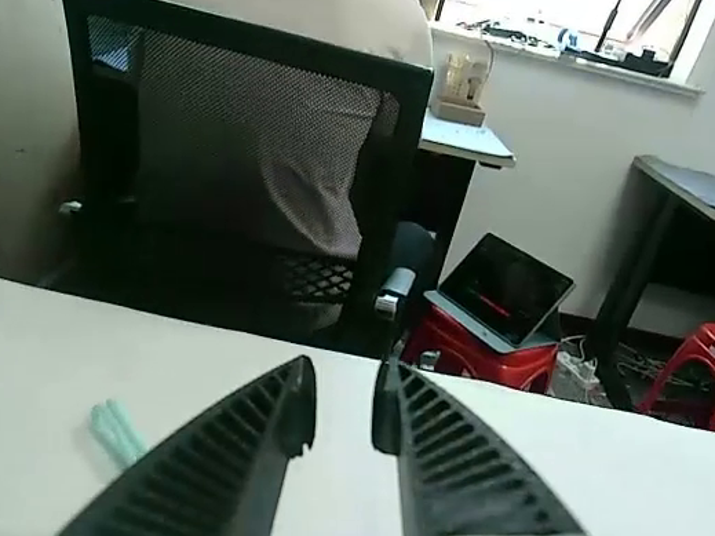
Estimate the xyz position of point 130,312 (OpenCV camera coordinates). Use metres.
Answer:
(-0.190, 0.037, 0.516)

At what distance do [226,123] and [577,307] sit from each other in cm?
209.5

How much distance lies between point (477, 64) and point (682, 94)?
0.712 metres

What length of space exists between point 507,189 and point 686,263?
0.649 metres

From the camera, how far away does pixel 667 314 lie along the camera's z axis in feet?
7.591

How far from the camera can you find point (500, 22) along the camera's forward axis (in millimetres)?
2209

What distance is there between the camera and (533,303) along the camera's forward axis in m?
1.391

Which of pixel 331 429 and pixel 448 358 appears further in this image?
pixel 448 358

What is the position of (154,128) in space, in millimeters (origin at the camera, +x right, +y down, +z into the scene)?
(-255, -175, 777)

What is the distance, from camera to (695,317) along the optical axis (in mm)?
2308

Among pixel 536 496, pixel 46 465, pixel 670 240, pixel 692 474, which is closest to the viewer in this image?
pixel 536 496

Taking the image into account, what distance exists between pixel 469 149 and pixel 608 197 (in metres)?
0.959

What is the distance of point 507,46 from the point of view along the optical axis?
7.075 ft

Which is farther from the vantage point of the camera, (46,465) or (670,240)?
(670,240)

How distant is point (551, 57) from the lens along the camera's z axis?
2.163 metres

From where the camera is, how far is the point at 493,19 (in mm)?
2208

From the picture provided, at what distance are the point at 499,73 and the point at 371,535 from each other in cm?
205.7

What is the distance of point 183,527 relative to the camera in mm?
85

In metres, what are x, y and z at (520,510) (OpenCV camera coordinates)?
(0.022, 0.034, 0.088)

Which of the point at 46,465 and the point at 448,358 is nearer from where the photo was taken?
the point at 46,465

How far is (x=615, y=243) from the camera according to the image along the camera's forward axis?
2.433 meters

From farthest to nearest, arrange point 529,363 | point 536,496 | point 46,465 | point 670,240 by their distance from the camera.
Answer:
point 670,240
point 529,363
point 46,465
point 536,496

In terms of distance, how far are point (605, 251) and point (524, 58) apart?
803 mm
